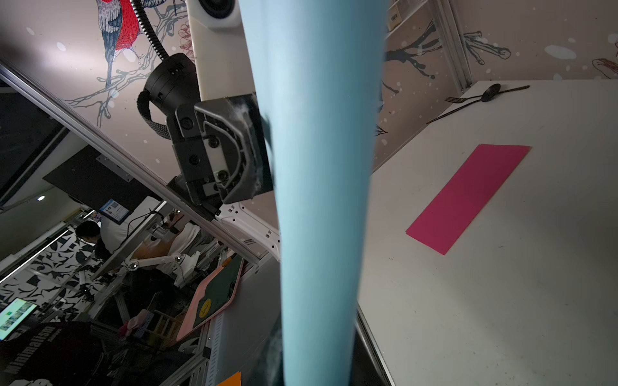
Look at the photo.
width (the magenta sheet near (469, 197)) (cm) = 10.2
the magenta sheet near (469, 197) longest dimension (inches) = 11.8
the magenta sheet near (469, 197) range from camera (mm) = 490
